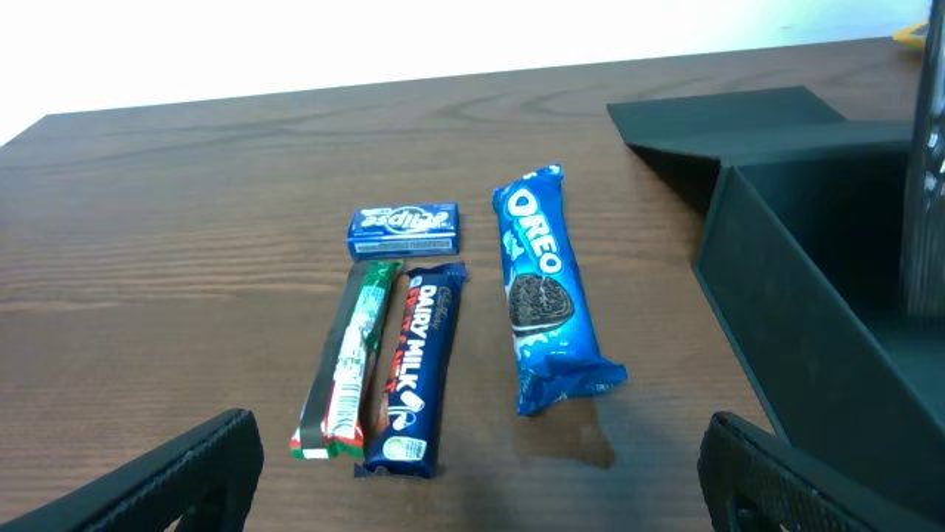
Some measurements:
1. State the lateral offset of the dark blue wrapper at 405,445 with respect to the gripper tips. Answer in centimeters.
Around 3.3 cm to the left.
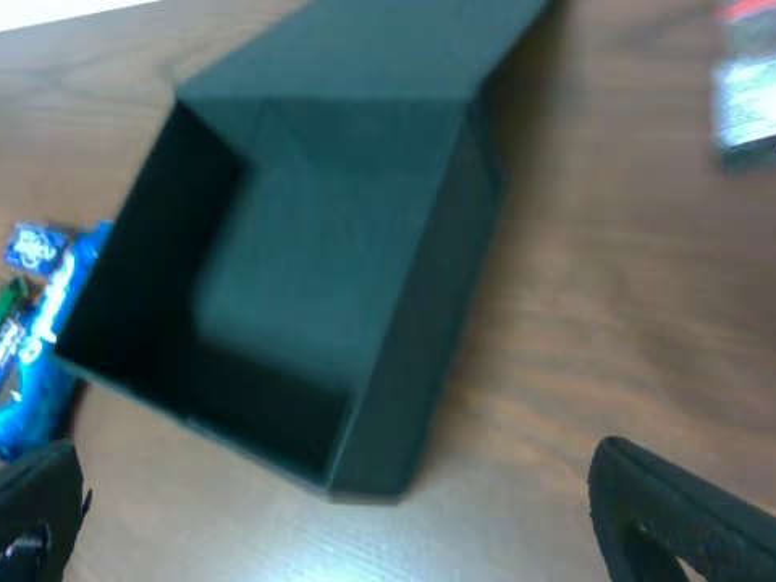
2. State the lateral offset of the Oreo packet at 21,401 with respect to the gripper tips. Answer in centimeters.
Around 21.0 cm to the left.
